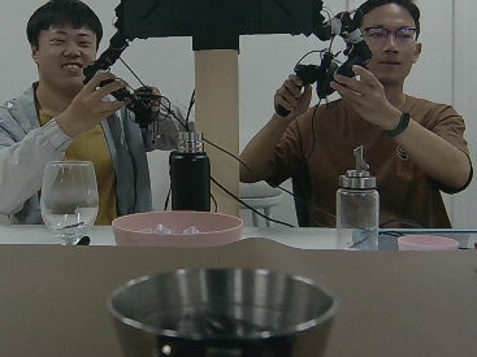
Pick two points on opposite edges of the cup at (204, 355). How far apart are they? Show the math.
Actual size: about 7.8 cm
Opposite edges: (124, 355), (321, 355)
Size in pixels = 321 - 124 = 197 px
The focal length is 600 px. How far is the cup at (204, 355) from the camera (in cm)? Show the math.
Depth = focal length * actual size / size in pixels = 600 * 7.8 / 197 = 23.8 cm
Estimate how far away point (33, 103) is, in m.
1.646
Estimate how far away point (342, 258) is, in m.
0.637
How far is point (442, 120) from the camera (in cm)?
160.0
